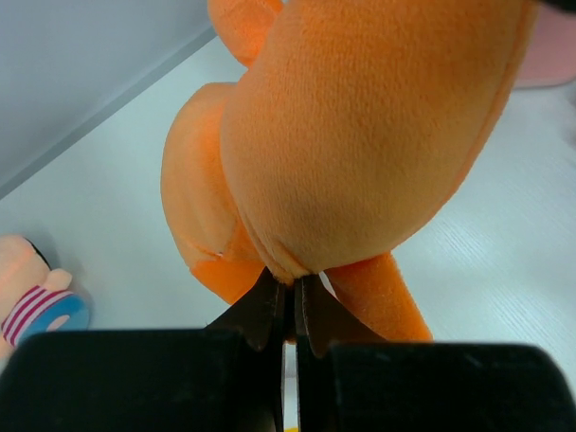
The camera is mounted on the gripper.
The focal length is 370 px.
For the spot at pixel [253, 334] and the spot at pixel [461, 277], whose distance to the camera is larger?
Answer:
the spot at pixel [461, 277]
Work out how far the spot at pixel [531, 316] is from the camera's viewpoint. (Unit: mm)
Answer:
436 mm
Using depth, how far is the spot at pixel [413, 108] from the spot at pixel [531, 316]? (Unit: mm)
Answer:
464 mm
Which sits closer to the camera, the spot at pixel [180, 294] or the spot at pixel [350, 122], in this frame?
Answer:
the spot at pixel [350, 122]
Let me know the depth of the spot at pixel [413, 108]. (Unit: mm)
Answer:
82 mm
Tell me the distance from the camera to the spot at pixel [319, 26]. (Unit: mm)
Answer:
83 mm
